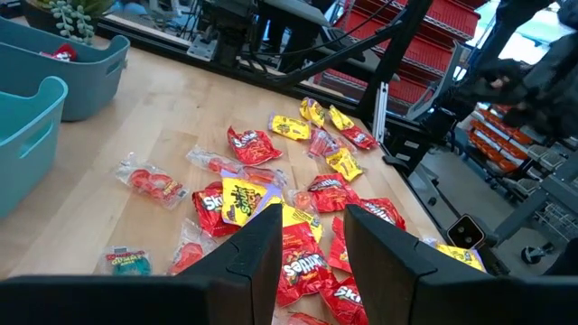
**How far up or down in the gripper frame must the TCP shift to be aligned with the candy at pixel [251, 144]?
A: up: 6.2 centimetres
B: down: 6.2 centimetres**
B

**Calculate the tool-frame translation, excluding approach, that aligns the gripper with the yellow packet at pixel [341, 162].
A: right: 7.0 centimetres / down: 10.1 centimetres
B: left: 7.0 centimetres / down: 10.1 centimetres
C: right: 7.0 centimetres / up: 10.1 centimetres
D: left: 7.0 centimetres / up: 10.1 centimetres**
A

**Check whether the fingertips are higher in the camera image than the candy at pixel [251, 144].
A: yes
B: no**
B

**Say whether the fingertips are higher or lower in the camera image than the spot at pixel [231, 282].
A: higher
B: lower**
A

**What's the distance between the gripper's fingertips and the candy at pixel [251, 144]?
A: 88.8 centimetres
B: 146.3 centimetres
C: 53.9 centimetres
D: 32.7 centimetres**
D

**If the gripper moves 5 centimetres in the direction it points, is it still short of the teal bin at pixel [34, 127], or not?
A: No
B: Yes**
B

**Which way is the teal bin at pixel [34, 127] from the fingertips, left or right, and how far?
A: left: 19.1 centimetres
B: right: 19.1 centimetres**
A

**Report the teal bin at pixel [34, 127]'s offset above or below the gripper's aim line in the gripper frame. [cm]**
up: 1.1 centimetres

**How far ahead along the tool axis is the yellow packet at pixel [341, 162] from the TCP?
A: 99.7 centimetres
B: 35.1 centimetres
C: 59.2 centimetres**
B

